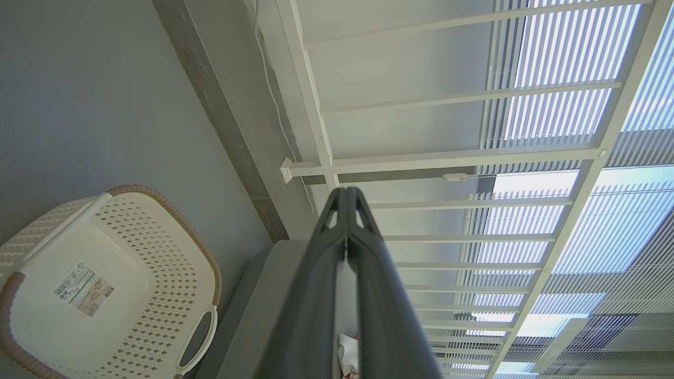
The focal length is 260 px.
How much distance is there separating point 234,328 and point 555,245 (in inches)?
48.20

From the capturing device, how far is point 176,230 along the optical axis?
1.360 feet

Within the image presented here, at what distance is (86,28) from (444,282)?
1.61 meters

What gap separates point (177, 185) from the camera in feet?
1.84

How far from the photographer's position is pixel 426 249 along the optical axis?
1.24 meters

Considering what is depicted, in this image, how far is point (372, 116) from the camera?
988mm

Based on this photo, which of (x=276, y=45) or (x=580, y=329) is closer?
(x=276, y=45)

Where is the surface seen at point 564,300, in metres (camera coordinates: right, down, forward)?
(1.295, 0.681, 1.406)

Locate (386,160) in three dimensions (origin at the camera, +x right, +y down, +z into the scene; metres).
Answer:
(0.160, -0.067, 0.835)

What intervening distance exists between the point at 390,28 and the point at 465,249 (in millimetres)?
1011

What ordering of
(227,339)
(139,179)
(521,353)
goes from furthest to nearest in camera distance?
(521,353) → (227,339) → (139,179)

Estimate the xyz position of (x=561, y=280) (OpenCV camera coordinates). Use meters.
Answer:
(1.187, 0.527, 1.315)

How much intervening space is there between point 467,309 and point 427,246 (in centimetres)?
57.4

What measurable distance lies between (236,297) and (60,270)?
379 millimetres

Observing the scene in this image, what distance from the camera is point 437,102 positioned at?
2.245 ft

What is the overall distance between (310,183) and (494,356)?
1.87 m

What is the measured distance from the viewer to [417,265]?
1183 millimetres

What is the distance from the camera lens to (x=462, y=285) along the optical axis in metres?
1.36

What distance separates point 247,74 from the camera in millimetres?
721

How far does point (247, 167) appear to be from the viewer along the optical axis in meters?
0.74

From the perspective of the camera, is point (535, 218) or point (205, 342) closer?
point (205, 342)

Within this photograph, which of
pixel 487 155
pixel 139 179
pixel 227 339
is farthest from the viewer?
pixel 487 155

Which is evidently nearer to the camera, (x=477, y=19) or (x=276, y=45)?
(x=477, y=19)
